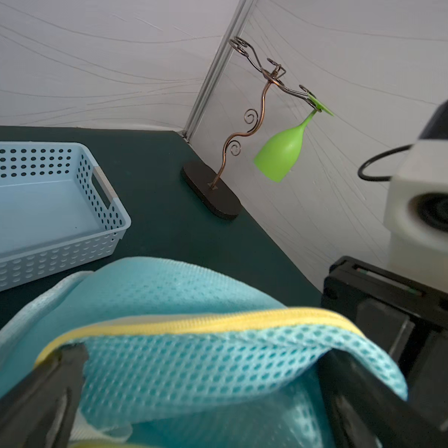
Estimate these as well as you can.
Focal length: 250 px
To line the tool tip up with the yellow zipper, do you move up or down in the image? Up
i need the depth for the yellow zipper Around 8.1 cm
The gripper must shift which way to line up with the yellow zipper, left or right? Right
